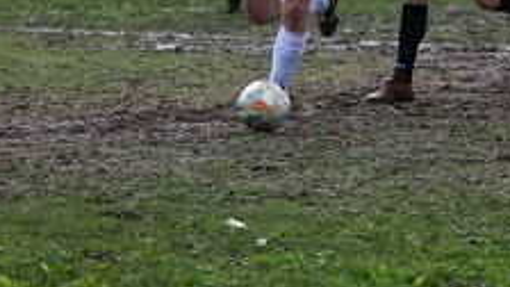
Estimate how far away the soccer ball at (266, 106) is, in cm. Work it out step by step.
Opposite edges: (235, 106), (290, 106)
Actual span ≈ 28.0 cm
Span in pixels = 290 - 235 = 55 px
Focal length ≈ 2110 px
Depth = focal length * actual span / span in pixels = 2110 * 28.0 / 55 = 1074.2 cm
